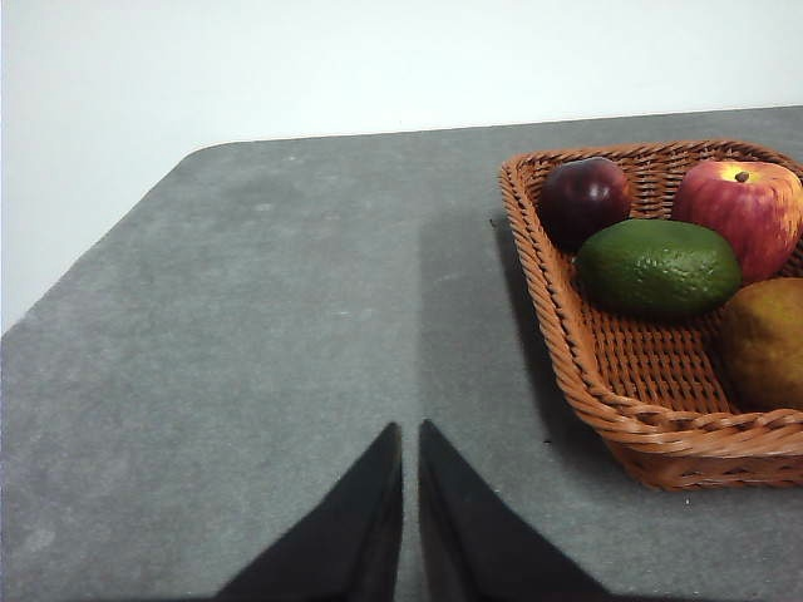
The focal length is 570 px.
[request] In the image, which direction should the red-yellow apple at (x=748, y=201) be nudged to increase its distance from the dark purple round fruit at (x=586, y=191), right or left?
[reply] right
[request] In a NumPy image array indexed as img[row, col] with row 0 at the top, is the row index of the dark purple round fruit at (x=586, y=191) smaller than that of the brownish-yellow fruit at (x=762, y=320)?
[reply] yes
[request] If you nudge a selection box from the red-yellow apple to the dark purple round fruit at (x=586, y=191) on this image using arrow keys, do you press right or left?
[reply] left
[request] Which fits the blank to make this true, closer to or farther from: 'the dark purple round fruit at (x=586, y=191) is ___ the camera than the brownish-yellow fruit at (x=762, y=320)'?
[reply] farther from
